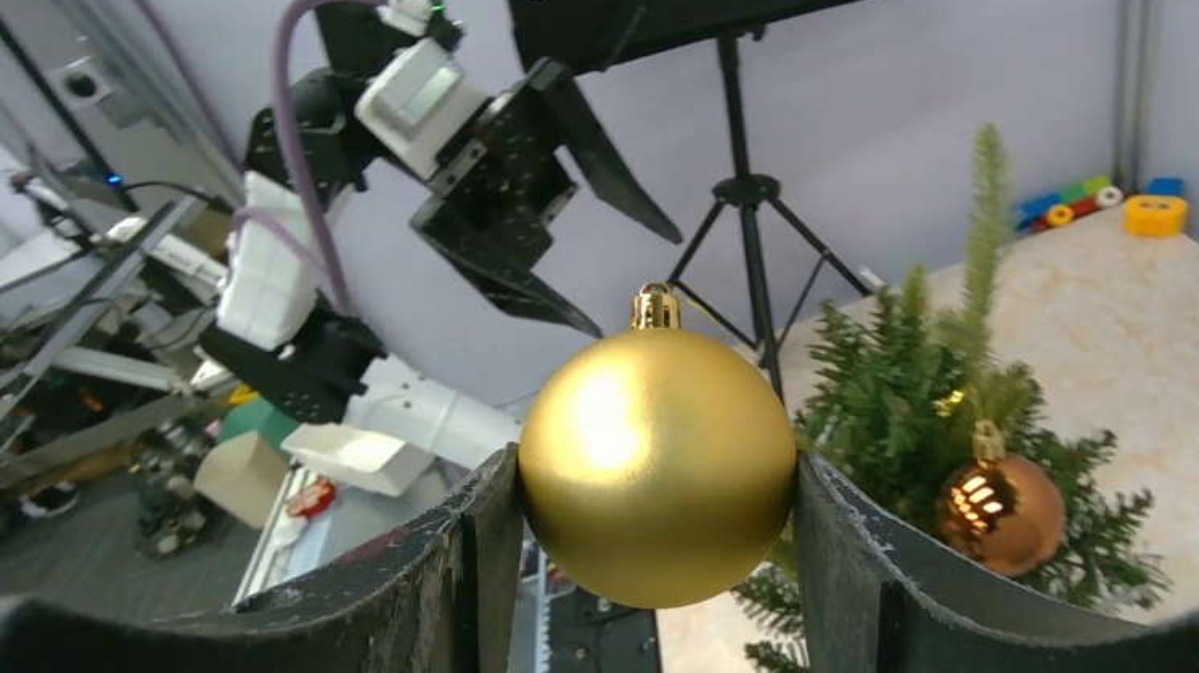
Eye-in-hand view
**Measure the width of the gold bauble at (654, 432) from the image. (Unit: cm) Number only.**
5.3

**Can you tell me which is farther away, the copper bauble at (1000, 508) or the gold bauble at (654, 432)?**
copper bauble

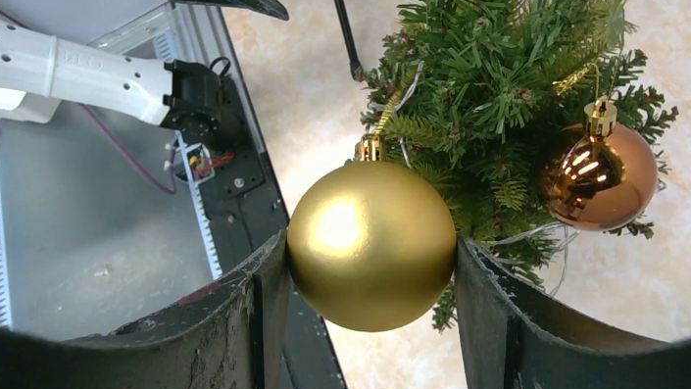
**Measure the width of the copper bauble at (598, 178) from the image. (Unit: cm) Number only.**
4.5

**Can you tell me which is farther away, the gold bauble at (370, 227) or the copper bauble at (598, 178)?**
copper bauble

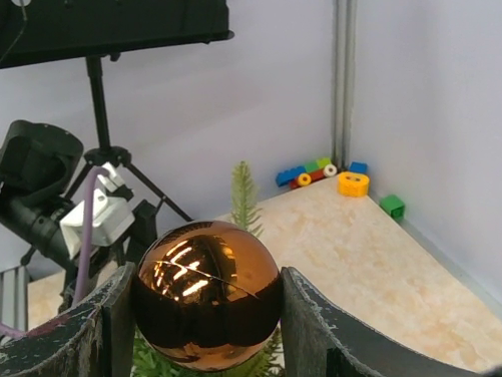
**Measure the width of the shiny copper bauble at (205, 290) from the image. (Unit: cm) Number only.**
4.4

